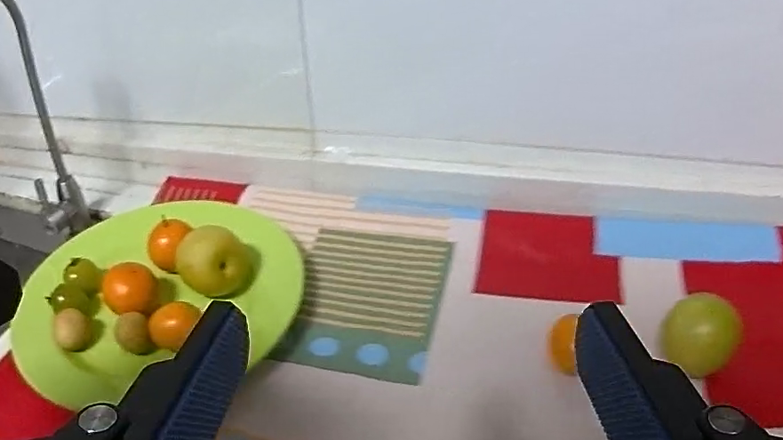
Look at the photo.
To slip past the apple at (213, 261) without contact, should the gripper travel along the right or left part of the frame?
right
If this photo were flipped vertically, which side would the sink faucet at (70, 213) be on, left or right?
left
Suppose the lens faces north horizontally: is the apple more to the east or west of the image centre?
west
